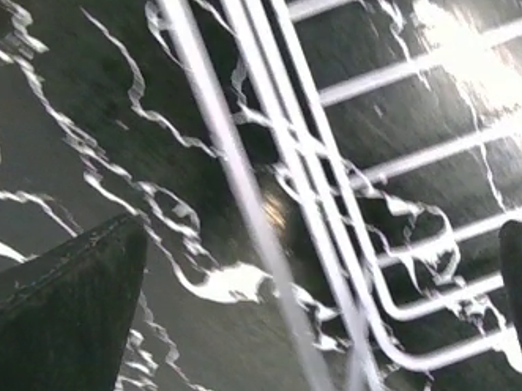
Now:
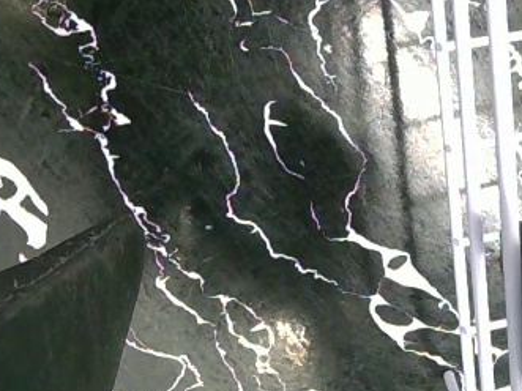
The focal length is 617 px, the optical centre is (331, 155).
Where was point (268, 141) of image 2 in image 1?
[159, 42]
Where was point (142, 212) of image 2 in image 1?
[68, 121]
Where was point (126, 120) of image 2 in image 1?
[45, 48]
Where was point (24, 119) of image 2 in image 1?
out of view
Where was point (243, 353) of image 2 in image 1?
[173, 235]
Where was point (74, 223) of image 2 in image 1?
[20, 140]
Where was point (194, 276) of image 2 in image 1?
[120, 172]
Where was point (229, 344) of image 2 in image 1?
[159, 228]
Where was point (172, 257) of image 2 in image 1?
[99, 157]
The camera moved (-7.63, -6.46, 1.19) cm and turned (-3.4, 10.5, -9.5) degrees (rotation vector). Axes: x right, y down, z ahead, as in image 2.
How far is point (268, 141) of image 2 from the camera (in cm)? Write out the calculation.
Match in image 1: (159, 42)
Lens distortion: small
Without the rotation = (159, 42) rotated by (3.4, -10.5, 9.5) degrees = (53, -45)
Parallax in x = 53 − 268 = -215 px
Pixels from centre = 53 − 331 = -278 px
Depth = (focal length × move right − pixels from centre × move ahead) / parallax = (617 × (-7.63) − (-278) × 1.19) / (-215) = (-4707.71 − (-330.82)) / (-215) = -4376.89 / (-215) = 20.4 cm
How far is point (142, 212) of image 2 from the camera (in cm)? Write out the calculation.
Match in image 1: (68, 121)
Lens distortion: small
Without the rotation = (68, 121) rotated by (3.4, -10.5, 9.5) degrees = (-67, 21)
Parallax in x = -67 − 142 = -209 px
Pixels from centre = -67 − 331 = -398 px
Depth = (focal length × move right − pixels from centre × move ahead) / parallax = (617 × (-7.63) − (-398) × 1.19) / (-209) = (-4707.71 − (-473.62)) / (-209) = -4234.09 / (-209) = 20.3 cm
